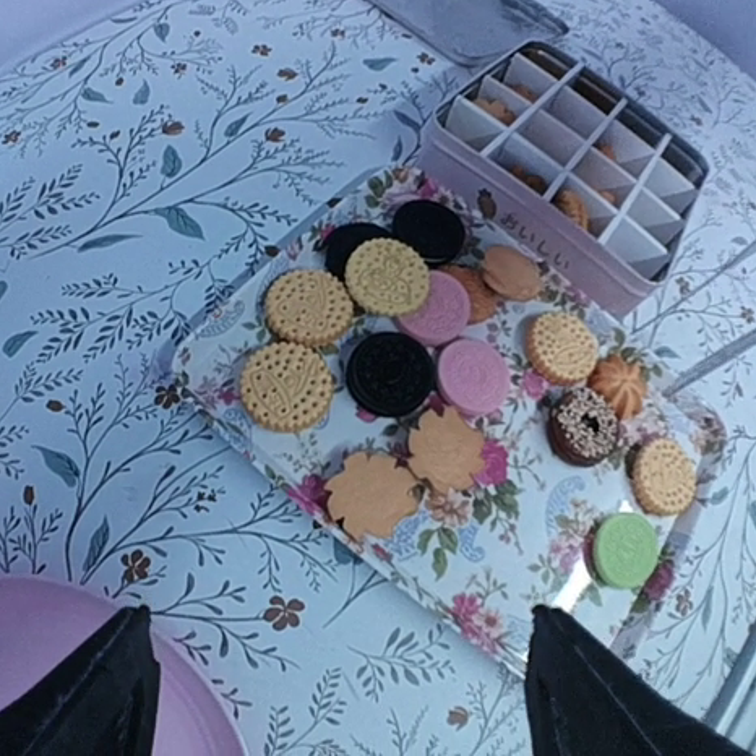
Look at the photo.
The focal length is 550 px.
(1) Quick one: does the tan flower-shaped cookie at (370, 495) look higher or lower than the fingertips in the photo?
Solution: higher
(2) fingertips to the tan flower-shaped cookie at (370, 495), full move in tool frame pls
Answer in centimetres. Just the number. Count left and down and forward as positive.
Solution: -1.4, 8.3, 14.5
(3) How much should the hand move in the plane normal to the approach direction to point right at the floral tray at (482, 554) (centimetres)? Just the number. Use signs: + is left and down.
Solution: -7.3, 11.9
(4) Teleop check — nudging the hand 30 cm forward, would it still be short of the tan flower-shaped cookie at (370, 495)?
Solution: no
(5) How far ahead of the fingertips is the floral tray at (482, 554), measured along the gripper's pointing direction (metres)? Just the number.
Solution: 0.137
